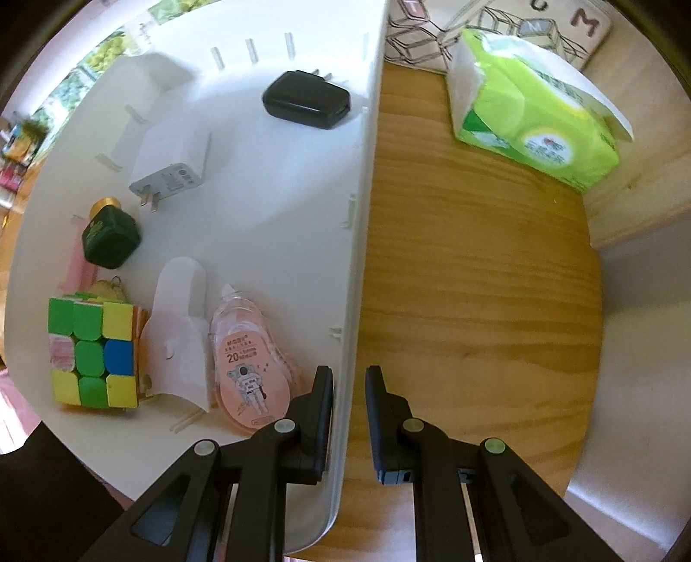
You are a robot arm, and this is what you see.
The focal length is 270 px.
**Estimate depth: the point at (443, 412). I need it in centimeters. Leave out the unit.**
14.7

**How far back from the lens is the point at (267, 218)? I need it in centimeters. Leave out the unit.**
13.1

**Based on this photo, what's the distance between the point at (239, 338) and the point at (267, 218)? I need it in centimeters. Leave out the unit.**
6.3

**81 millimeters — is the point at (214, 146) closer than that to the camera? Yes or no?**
No

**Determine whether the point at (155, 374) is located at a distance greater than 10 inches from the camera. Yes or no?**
No

